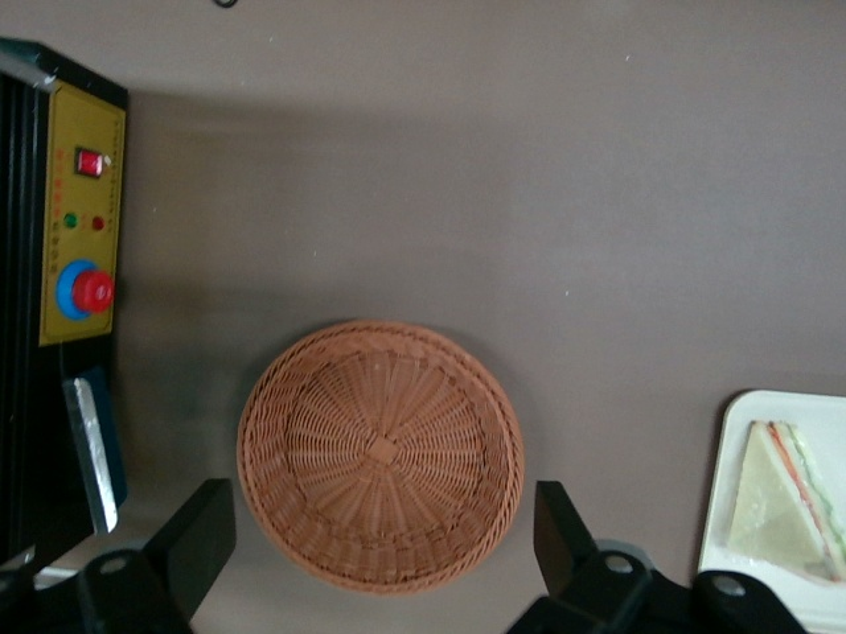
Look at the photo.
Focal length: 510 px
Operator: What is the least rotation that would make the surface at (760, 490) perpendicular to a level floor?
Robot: Approximately 89 degrees.
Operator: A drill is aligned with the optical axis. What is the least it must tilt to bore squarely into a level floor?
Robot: Approximately 9 degrees.
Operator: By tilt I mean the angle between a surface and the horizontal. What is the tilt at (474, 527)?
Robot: Approximately 54 degrees.
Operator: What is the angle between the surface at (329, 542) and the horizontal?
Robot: Approximately 44 degrees.
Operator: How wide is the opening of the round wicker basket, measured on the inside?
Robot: Approximately 270 millimetres.
